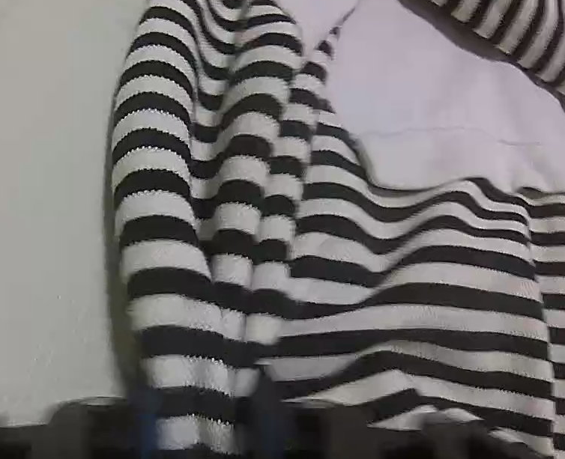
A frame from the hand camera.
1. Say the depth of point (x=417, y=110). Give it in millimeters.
About 261 millimeters.
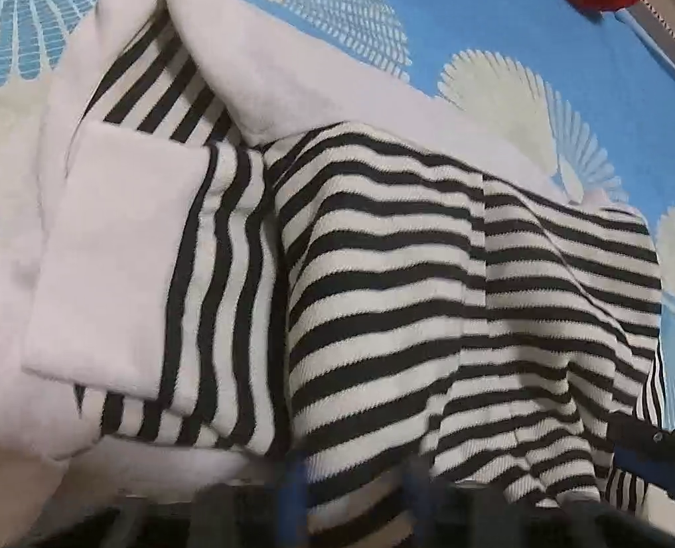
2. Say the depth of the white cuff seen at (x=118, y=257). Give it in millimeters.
About 182 millimeters.
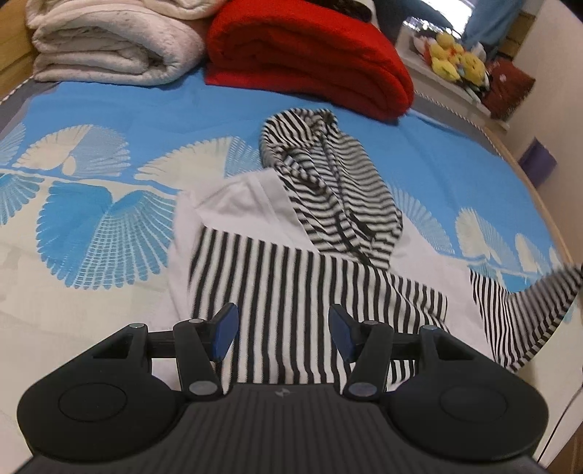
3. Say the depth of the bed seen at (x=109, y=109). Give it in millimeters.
About 436 millimeters.
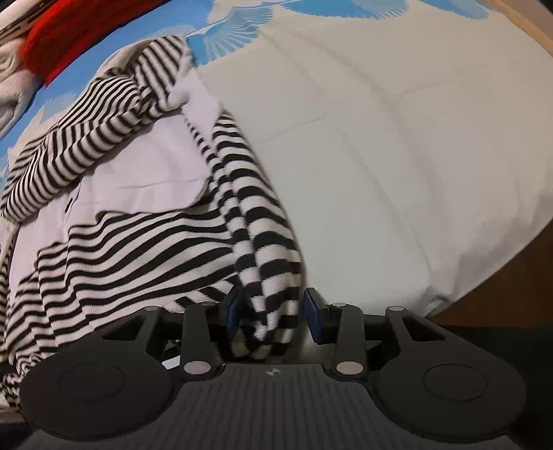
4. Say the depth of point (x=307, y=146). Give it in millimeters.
About 231 millimeters.
